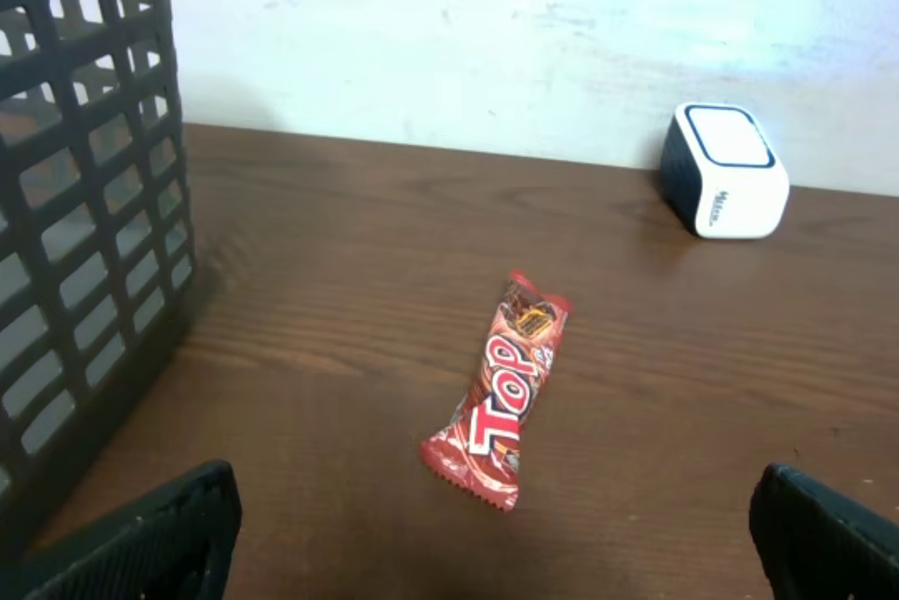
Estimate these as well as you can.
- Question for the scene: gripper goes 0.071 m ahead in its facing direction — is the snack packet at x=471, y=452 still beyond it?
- Yes.
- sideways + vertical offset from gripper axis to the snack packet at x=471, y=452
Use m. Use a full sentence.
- The sideways and vertical offset from the gripper's axis to the snack packet at x=471, y=452 is 0.009 m left and 0.113 m down.
